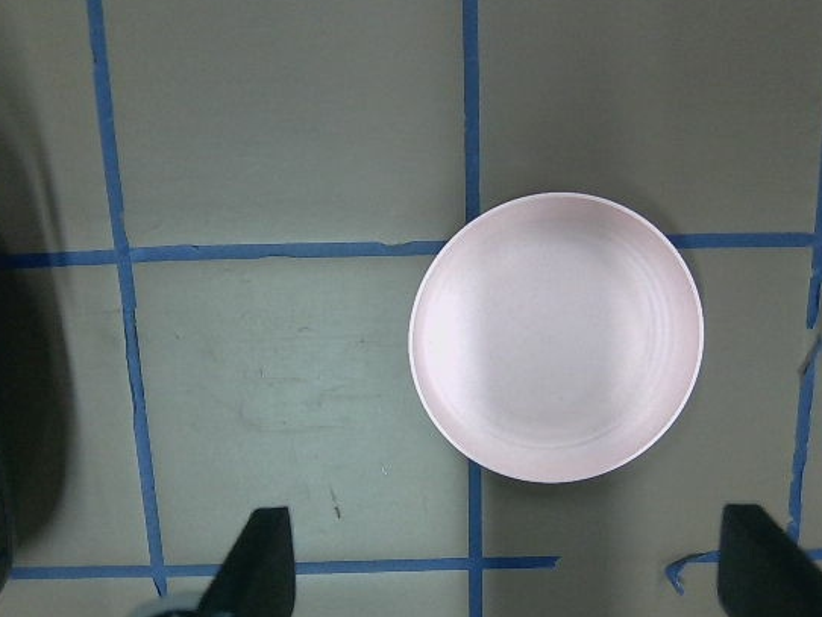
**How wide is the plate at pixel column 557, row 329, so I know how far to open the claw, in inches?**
Edge to edge, the plate at pixel column 557, row 329 spans 7.7 in.

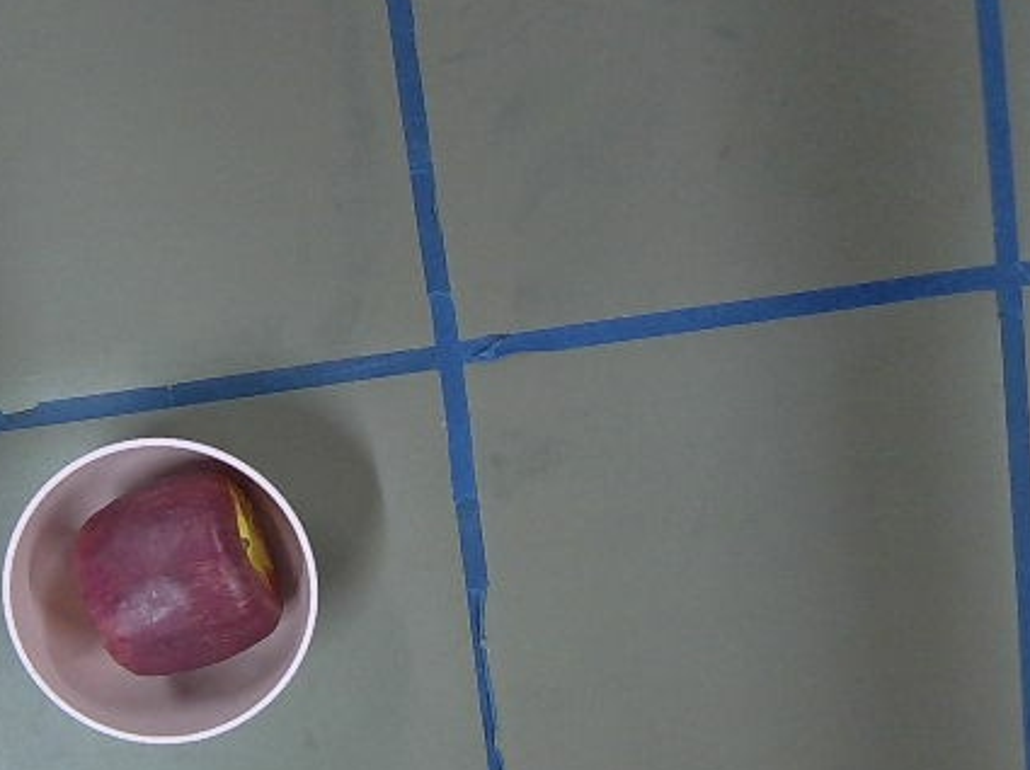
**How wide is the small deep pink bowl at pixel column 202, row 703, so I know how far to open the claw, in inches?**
Edge to edge, the small deep pink bowl at pixel column 202, row 703 spans 4.6 in.

